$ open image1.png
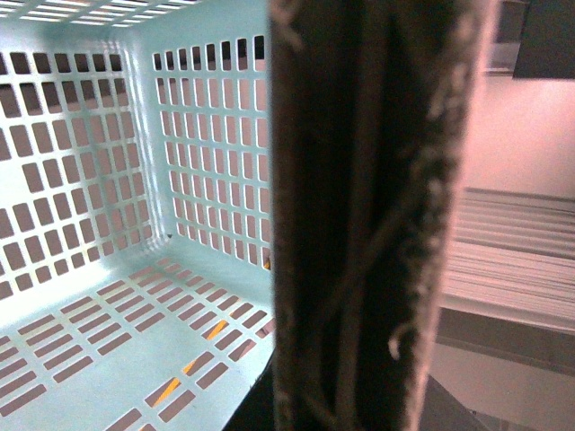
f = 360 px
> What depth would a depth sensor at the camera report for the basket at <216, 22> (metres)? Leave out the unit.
0.240
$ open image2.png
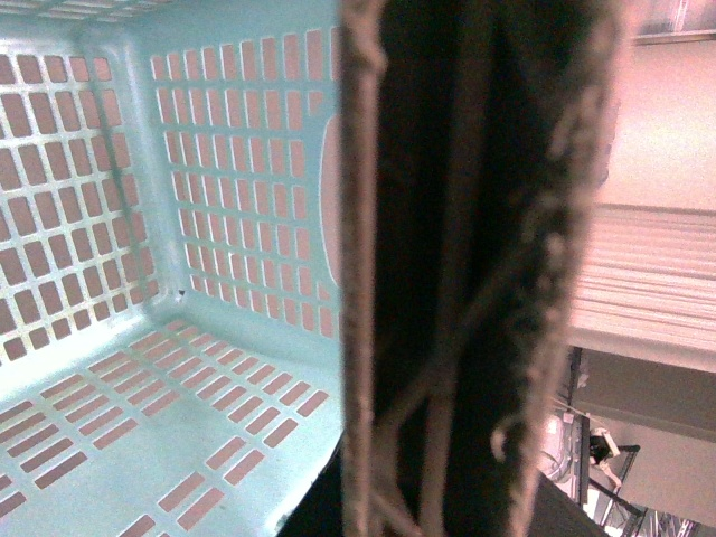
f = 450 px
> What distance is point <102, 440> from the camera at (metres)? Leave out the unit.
0.255
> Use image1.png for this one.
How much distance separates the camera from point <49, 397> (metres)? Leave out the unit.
0.226
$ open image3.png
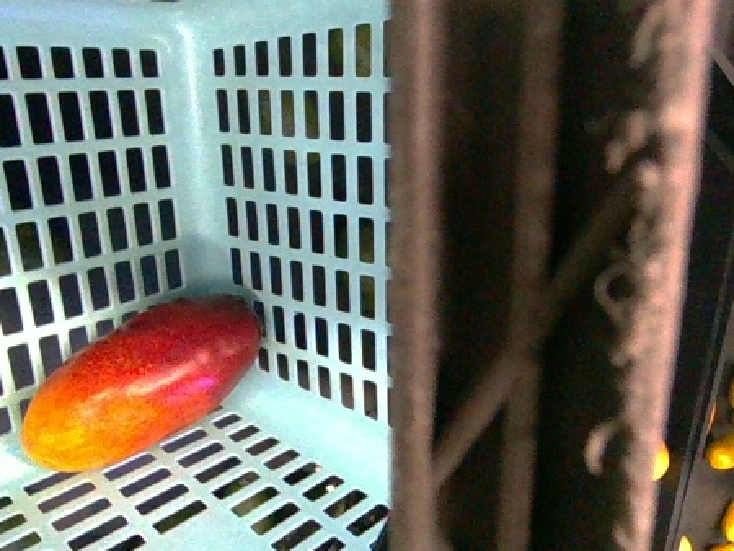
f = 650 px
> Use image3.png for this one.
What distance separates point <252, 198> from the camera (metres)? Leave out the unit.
0.307
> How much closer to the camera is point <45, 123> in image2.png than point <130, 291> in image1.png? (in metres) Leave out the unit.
0.049
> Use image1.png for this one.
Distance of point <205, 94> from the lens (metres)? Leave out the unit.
0.283
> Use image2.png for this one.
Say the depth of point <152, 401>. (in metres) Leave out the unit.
0.281
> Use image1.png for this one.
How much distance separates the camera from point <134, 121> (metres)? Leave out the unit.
0.316
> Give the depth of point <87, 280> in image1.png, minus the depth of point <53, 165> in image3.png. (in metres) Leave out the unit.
0.050
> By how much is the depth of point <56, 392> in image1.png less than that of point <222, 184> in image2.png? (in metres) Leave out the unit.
0.070
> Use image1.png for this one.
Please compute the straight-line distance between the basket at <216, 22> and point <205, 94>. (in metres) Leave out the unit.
0.057
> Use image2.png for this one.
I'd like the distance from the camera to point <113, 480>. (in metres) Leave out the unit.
0.234
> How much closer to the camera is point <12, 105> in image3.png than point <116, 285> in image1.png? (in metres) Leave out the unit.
0.065
